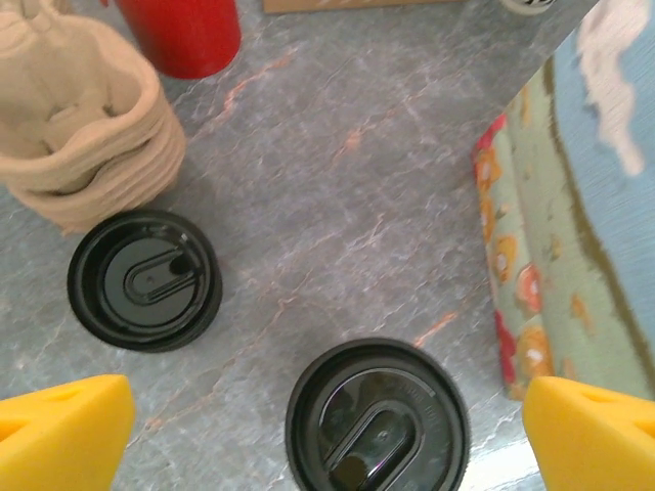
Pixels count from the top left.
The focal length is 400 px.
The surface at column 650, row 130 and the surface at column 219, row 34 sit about 301 millimetres from each other.
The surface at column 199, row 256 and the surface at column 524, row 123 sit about 232 millimetres from each other.
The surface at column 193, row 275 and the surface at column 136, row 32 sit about 202 millimetres from each other.
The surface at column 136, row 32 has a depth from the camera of 312 millimetres.
